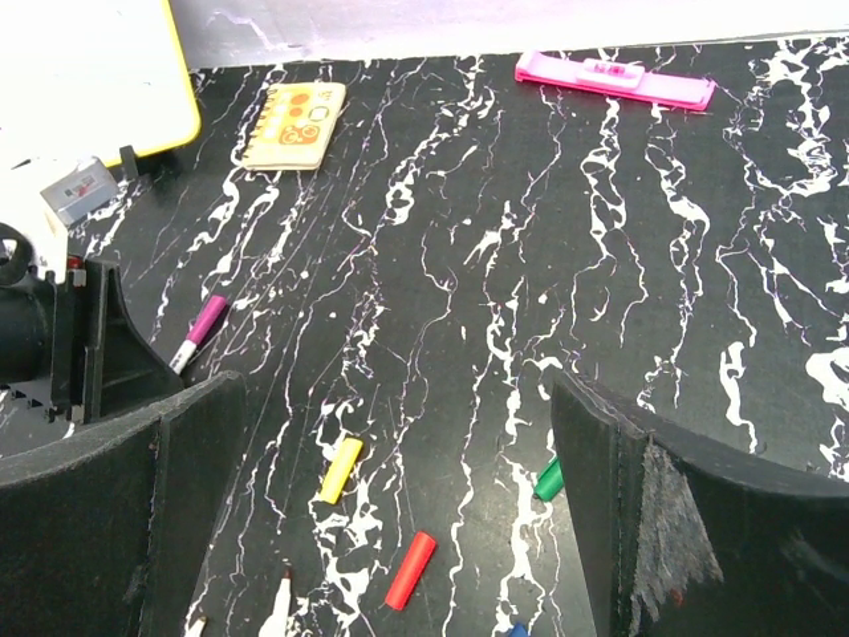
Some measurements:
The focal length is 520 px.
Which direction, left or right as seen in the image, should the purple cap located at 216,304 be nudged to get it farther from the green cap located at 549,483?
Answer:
left
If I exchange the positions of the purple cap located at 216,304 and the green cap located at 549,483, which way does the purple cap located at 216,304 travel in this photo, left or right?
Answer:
right
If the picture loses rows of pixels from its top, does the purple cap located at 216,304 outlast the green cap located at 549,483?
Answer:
no
